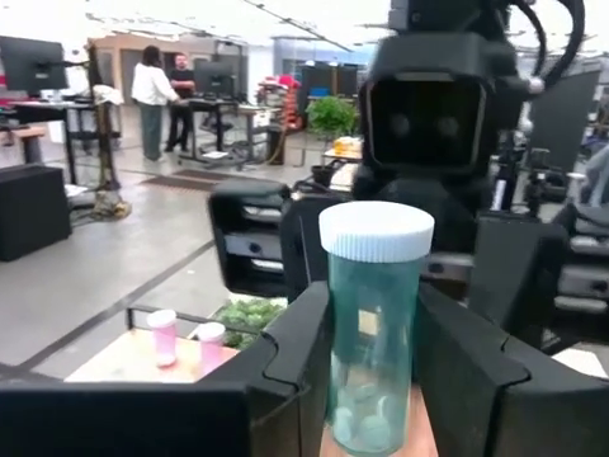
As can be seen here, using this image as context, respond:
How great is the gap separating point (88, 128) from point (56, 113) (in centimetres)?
78.0

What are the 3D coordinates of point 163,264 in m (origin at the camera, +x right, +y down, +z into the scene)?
(-0.996, 0.258, 3.013)

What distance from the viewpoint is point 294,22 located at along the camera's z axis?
16.532 ft

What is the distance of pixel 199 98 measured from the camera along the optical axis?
5.486 metres

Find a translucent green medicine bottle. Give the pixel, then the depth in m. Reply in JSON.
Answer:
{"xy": [372, 343], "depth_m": 0.098}

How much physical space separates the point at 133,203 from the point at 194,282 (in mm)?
1914

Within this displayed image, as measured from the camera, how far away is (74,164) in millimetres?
4291

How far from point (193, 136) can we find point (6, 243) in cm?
320.2

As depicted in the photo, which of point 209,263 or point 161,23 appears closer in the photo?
point 209,263

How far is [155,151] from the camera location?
557.0cm

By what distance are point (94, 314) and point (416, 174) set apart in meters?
2.570

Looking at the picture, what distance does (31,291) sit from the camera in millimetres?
2607

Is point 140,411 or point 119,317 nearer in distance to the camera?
point 140,411

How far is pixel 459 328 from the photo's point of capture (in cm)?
7.6

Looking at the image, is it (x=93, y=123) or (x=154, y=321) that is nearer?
(x=154, y=321)

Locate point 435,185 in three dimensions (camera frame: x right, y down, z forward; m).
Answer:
(0.057, -0.018, 0.174)

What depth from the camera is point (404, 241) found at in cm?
9.1

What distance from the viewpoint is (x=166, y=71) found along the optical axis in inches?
214.39
